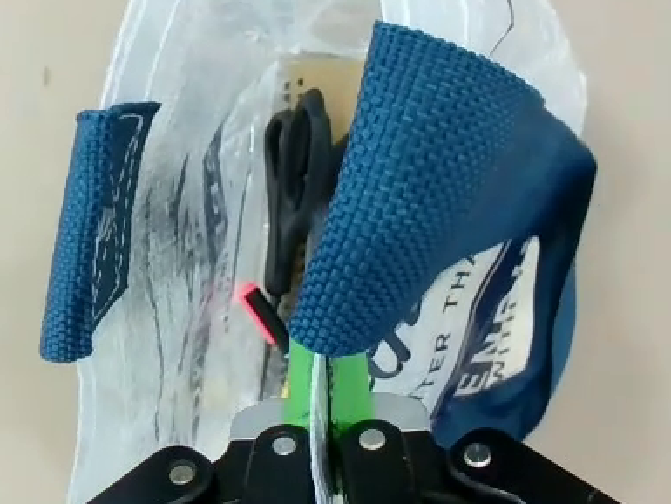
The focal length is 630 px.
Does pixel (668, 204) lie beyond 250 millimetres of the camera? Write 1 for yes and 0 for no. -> 1
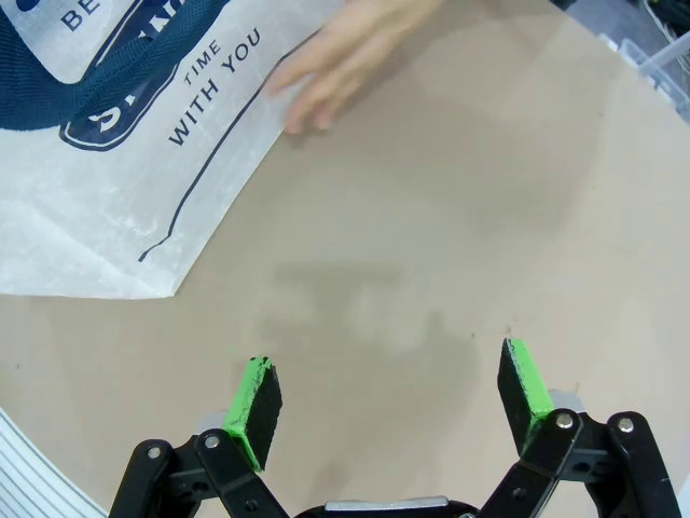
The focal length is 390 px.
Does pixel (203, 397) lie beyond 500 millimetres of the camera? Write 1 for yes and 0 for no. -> 0
